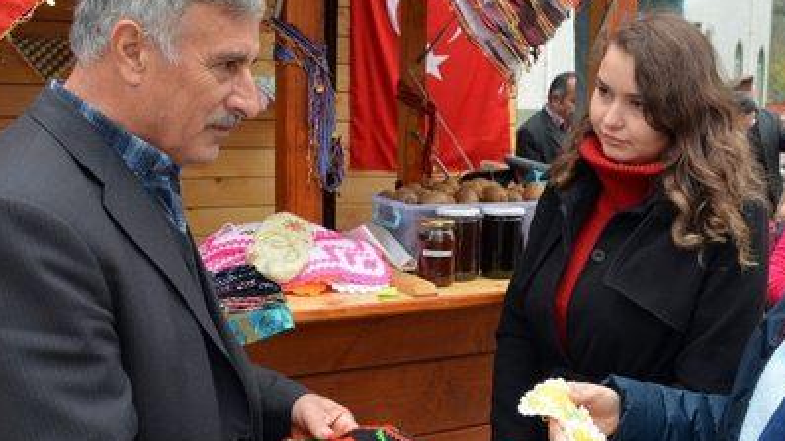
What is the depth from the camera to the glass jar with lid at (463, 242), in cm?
335.7
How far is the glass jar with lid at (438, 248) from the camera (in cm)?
325.2
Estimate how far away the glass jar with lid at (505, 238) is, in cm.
342.4
